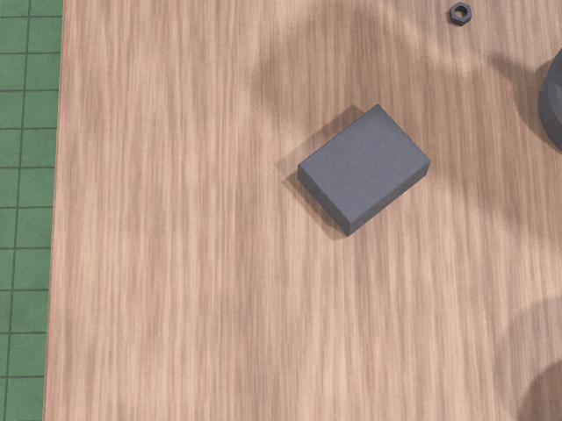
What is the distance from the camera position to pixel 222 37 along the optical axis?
0.748 m

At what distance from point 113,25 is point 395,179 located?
0.693 ft

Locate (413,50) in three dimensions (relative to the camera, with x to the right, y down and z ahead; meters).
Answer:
(0.085, -0.103, 0.746)

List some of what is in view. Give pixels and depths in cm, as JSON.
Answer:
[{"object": "box", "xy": [363, 169], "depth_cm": 69.2}]

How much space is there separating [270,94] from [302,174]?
66 millimetres

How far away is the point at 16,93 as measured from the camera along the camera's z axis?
144.1cm

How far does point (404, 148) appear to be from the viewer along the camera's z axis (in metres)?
0.696

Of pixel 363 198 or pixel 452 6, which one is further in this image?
pixel 452 6

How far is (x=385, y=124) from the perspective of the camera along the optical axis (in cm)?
70.1

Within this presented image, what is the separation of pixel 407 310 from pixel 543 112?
0.492 feet

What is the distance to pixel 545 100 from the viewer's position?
70.9 centimetres

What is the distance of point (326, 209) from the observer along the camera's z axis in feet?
2.314

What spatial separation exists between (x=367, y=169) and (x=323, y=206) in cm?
3.7

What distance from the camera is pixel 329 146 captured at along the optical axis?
697 millimetres

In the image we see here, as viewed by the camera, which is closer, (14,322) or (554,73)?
(554,73)

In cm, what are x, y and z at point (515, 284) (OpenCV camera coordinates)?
(14.0, 4.4, 69.6)

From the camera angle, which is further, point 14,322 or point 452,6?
point 14,322

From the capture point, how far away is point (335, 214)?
69.4 centimetres
